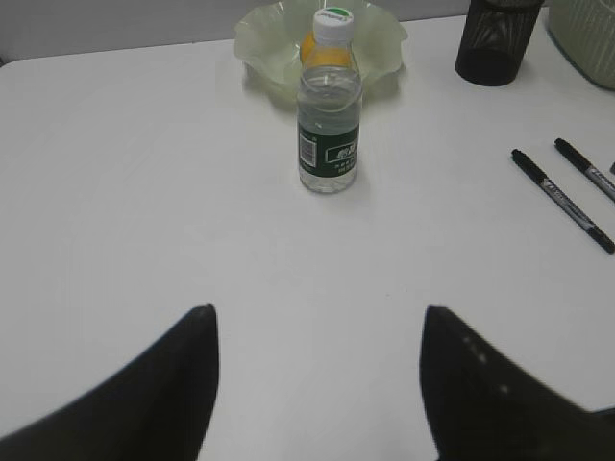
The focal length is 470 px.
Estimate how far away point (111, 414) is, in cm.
7.2
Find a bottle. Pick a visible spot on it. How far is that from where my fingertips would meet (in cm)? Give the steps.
Where the fingertips would meet: at (318, 353), depth ≈ 12.0 cm
Bottle: at (330, 93), depth ≈ 39.2 cm
Ahead = object depth - fingertip depth = 39.2 - 12.0 = 27.2 cm
Right of the fingertips ≈ 1.6 cm
Down from the fingertips ≈ -13.5 cm
Distance = √(ahead² + right² + down²) = √(27.2² + 1.6² + (-13.5)²) = 30.4 cm
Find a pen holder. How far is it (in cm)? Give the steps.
Position in the image: (498, 28)
Edges: (464, 26), (526, 47)
Span in the image = √((526 - 464)² + (47 - 26)²) = 65 px
Real span ≈ 7.7 cm
Distance from the camera = focal length · real span / span in the image = 470 · 7.7 / 65 = 55.7 cm
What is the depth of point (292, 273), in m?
0.411
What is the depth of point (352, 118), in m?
0.414
